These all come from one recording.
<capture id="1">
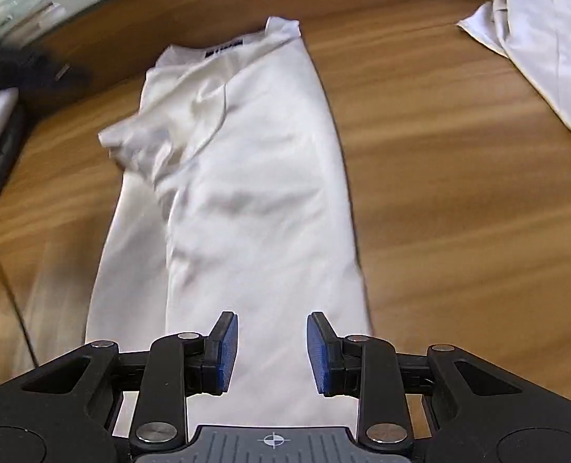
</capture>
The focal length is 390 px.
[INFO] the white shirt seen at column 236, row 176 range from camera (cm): 33
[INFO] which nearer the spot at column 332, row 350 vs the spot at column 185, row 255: spot at column 332, row 350
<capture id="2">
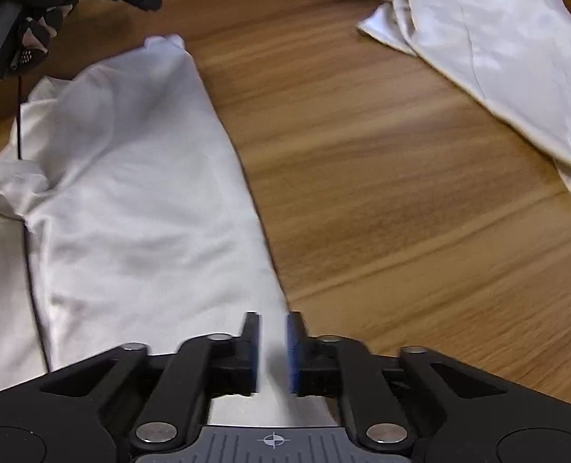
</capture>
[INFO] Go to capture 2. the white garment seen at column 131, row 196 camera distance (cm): 27
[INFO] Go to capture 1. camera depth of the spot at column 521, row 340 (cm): 20
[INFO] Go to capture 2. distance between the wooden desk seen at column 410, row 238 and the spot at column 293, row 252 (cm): 7
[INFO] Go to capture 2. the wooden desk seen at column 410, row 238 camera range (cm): 22
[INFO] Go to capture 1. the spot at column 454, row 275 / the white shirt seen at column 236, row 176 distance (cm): 19
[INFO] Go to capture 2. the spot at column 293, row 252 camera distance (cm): 23
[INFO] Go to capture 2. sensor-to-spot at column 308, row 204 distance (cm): 25
